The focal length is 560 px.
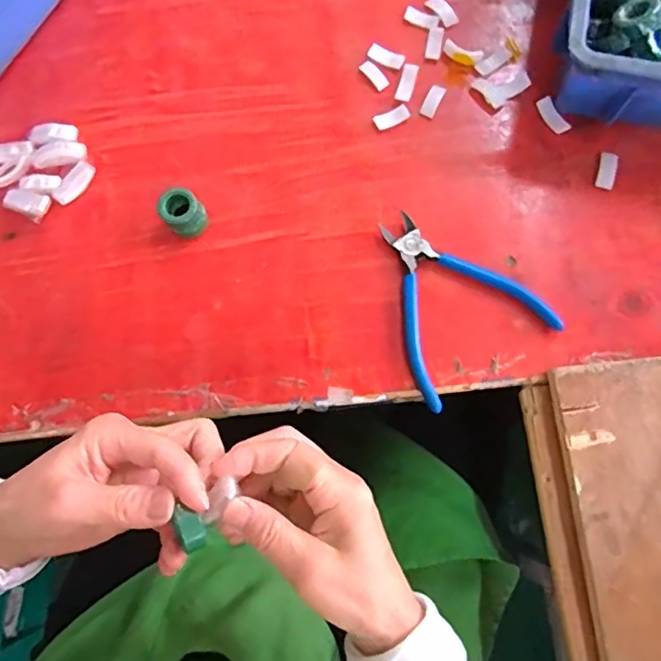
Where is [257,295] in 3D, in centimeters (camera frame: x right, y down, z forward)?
(-5.6, -2.7, 43.8)

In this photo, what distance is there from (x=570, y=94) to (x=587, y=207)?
90 millimetres

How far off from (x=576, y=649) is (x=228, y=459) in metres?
0.276

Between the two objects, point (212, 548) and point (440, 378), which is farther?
point (212, 548)

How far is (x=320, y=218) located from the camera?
457 millimetres

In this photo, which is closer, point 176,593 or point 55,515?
point 55,515

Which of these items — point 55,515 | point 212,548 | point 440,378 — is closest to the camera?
point 55,515

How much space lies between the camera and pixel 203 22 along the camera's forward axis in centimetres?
50.6

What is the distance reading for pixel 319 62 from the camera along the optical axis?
1.612 feet

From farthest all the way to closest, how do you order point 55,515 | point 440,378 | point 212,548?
1. point 212,548
2. point 440,378
3. point 55,515

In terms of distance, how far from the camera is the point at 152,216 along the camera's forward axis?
45.8 cm

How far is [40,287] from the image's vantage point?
1.466ft

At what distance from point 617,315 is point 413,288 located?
0.158 meters

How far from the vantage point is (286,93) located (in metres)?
0.481

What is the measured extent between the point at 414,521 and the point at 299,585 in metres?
0.206

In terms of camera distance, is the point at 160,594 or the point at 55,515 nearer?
the point at 55,515

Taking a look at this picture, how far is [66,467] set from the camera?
1.005ft

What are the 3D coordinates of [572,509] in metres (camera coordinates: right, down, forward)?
(0.166, 0.123, 0.387)

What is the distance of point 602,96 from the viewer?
0.442m

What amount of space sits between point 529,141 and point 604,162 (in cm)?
6.2

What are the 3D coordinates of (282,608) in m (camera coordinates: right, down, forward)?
(-0.035, 0.206, 0.418)

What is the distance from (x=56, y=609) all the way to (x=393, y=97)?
0.547m

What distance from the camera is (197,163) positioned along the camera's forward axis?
47.1 cm
